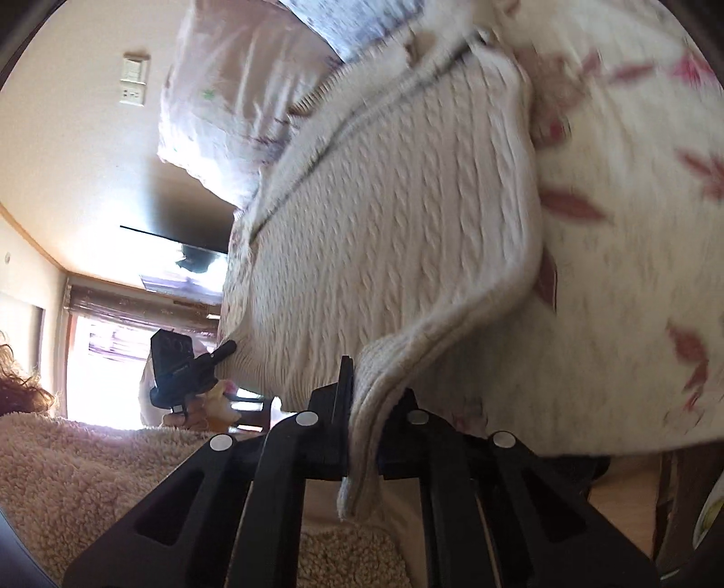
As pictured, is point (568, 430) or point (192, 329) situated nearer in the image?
point (568, 430)

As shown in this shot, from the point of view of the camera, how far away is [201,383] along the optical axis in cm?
33.4

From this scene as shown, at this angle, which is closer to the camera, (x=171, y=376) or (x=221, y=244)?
(x=171, y=376)

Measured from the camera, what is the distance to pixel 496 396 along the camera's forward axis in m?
0.104

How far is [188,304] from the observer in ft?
9.779

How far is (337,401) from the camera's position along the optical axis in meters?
0.096

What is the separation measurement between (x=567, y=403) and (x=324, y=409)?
92 millimetres

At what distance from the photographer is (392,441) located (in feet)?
0.257

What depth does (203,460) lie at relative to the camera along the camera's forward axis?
0.201 feet

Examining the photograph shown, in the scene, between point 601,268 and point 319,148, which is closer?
point 601,268

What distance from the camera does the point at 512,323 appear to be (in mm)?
105

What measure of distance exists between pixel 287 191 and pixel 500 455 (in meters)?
0.407

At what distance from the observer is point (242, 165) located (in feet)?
1.682

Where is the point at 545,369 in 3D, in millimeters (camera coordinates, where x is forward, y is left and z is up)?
(89, -72, -30)

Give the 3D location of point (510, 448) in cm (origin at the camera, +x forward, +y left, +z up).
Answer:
(6.6, -4.5, -4.7)

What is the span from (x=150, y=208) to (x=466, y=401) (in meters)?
1.192

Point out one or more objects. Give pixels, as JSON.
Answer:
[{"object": "wall switch", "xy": [133, 78]}]

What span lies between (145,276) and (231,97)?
8.131 ft
